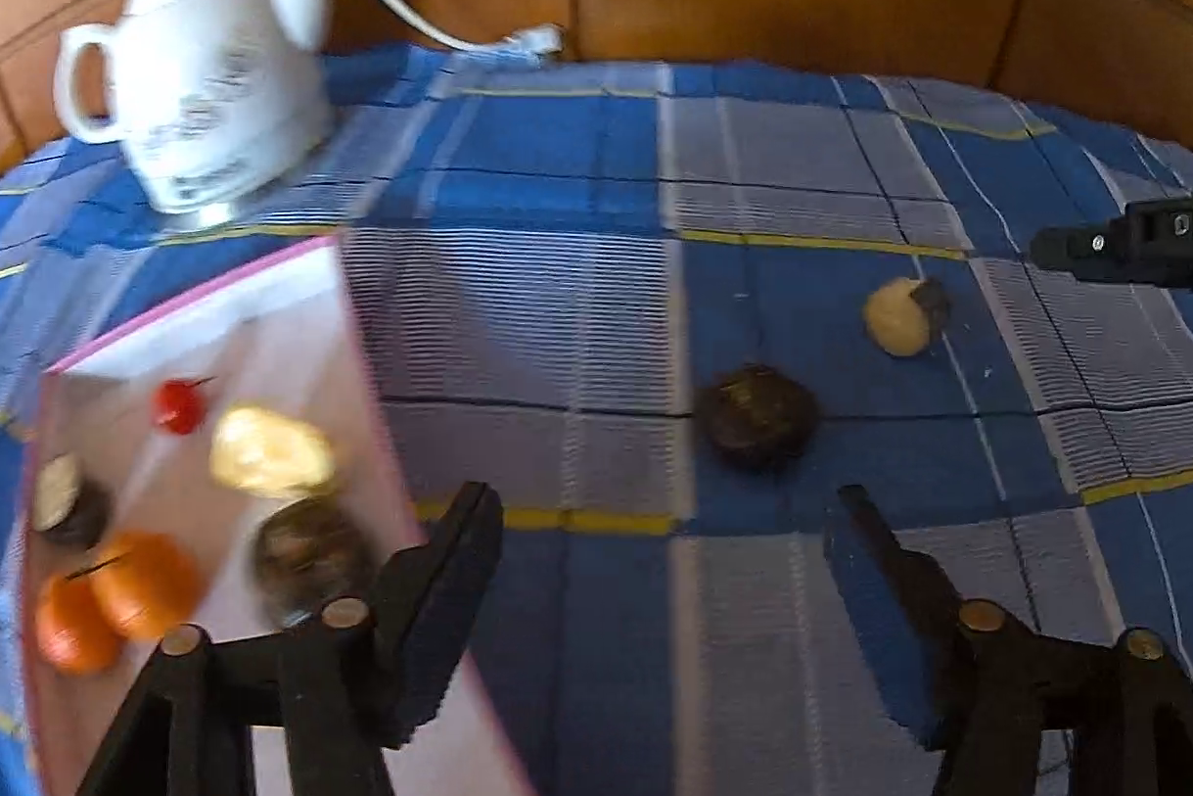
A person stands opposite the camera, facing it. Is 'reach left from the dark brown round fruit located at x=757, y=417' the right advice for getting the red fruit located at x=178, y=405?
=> no
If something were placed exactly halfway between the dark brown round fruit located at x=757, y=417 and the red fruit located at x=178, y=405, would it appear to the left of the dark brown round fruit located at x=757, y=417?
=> yes
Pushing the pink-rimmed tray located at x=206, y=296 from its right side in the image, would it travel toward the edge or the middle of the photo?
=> the edge
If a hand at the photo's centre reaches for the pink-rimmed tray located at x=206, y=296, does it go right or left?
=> left
